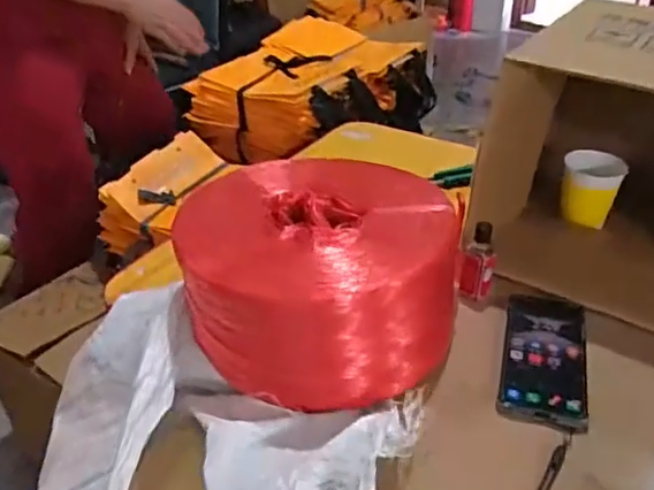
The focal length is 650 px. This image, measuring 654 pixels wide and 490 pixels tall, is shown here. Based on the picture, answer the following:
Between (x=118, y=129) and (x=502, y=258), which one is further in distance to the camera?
(x=118, y=129)

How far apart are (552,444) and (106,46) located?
4.401 ft

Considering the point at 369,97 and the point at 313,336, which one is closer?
the point at 313,336

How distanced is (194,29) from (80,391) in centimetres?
79.9

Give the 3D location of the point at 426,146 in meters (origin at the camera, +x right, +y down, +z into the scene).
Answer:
(0.171, -0.169, 1.117)

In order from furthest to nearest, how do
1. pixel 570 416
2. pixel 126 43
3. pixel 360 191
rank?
1. pixel 126 43
2. pixel 360 191
3. pixel 570 416

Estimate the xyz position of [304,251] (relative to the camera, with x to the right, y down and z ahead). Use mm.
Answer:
(-19, 5, 562)

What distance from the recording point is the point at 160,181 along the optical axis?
4.006ft

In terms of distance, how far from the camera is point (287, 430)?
1.777ft

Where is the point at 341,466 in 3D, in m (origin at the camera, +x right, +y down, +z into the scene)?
(0.011, 0.165, 0.483)

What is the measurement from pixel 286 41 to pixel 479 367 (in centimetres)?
110.3

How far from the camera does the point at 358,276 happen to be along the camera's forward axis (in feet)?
1.816

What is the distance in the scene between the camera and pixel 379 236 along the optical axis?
58.3 centimetres

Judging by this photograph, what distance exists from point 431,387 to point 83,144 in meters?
1.226

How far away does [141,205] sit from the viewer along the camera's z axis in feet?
3.941

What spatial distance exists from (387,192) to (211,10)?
200.1 cm

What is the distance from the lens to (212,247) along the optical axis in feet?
1.874

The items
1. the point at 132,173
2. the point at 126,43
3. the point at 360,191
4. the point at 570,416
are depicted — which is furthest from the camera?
the point at 126,43

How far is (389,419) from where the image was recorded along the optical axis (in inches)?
20.41

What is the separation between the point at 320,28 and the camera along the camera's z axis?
5.113 feet

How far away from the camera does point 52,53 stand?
1.408 meters

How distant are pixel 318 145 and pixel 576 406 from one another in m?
0.659
